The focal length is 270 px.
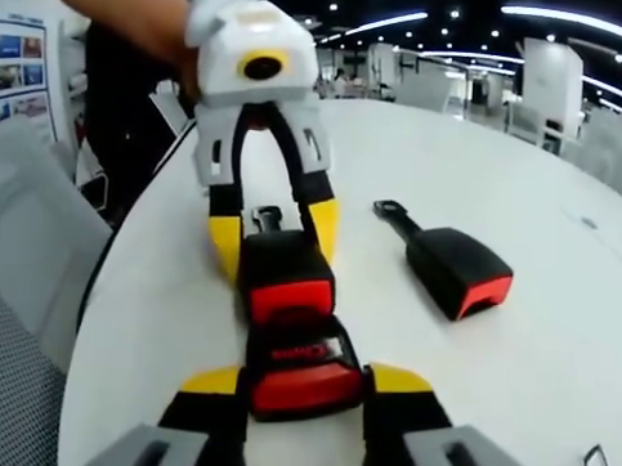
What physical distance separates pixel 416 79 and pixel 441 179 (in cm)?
147.1

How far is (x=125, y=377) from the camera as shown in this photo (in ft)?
0.367

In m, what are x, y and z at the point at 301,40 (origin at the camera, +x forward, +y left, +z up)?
(0.128, 0.003, 0.111)

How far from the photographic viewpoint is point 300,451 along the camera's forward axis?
89 millimetres

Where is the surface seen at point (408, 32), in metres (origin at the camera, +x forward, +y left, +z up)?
(4.588, -2.239, 4.507)

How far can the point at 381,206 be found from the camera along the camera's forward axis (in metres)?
0.266

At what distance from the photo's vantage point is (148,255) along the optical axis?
0.702 ft

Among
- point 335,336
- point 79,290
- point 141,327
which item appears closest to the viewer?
point 335,336

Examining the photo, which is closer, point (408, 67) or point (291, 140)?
point (291, 140)

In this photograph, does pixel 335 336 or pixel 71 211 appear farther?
pixel 71 211

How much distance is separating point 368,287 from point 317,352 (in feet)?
0.267

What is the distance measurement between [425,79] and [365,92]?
3.974 meters

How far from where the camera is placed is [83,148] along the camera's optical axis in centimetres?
121.6

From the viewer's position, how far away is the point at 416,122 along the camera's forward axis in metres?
0.779

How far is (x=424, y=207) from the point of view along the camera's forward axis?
10.89 inches

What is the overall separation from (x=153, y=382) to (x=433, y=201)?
12.24 inches

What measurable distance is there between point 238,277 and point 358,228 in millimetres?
119

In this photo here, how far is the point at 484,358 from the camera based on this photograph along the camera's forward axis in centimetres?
12.2

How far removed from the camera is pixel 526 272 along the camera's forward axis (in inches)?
7.12

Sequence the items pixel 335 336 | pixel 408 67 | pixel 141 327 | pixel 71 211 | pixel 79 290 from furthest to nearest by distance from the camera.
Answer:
pixel 408 67
pixel 71 211
pixel 79 290
pixel 141 327
pixel 335 336

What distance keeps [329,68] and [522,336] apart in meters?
6.500

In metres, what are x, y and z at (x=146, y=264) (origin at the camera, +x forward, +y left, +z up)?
(0.202, 0.141, -0.026)

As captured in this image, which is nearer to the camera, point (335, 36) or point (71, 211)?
point (71, 211)
